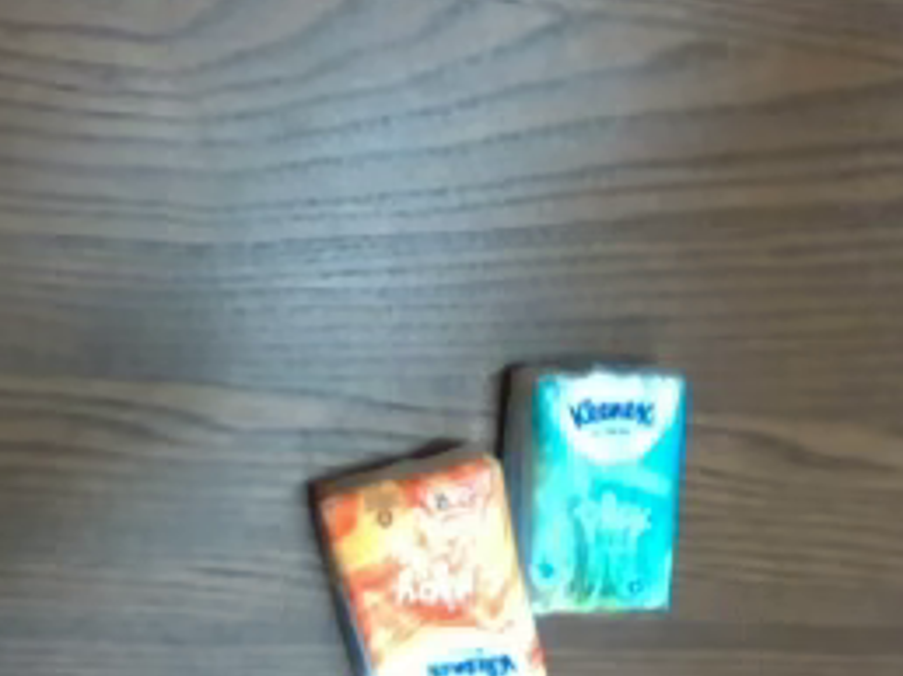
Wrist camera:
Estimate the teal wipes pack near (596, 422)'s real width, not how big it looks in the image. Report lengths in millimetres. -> 50 mm
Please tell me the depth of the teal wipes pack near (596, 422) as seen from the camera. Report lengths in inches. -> 13.2 in
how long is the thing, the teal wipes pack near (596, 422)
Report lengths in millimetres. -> 73 mm
